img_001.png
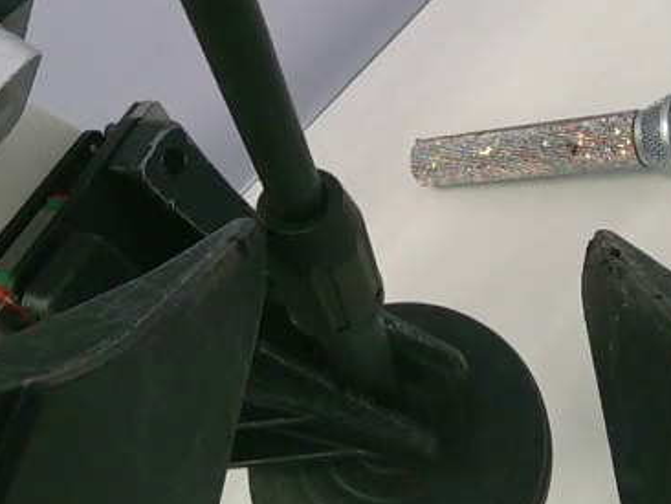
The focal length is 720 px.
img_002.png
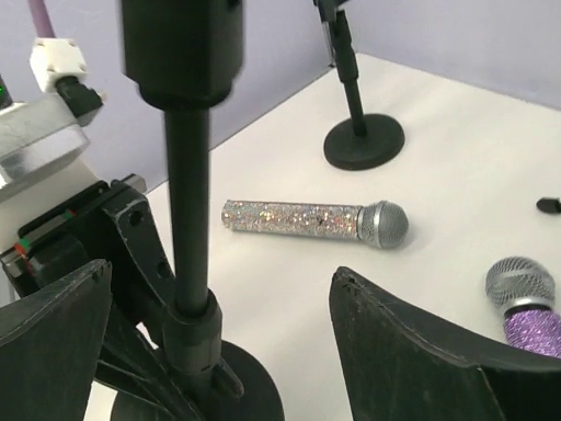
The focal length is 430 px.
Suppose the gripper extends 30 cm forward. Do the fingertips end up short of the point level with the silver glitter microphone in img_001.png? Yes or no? No.
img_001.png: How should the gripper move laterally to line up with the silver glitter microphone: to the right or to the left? Right.
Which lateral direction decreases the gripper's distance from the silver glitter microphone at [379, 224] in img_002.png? Right.
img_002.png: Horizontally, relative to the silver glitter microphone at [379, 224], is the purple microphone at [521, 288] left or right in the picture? Right.
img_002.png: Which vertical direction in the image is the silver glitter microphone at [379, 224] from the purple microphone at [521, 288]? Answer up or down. Up.
